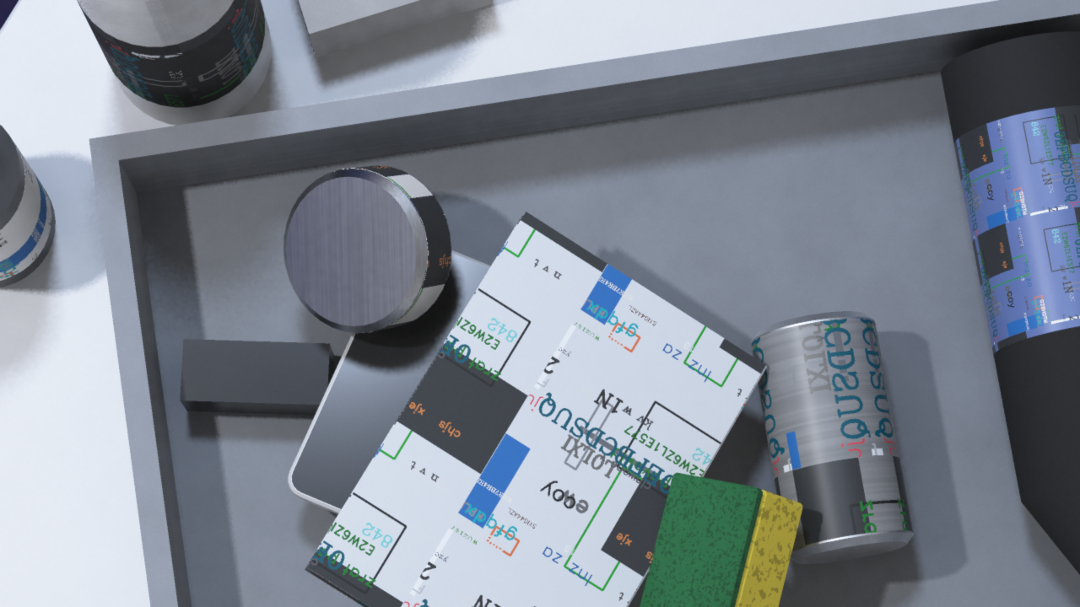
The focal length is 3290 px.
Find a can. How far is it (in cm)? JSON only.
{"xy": [367, 249], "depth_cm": 168.2}
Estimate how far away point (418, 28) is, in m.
1.80
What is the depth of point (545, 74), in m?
1.72
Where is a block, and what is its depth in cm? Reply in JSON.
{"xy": [255, 376], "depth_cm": 172.5}
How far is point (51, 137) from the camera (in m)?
1.79
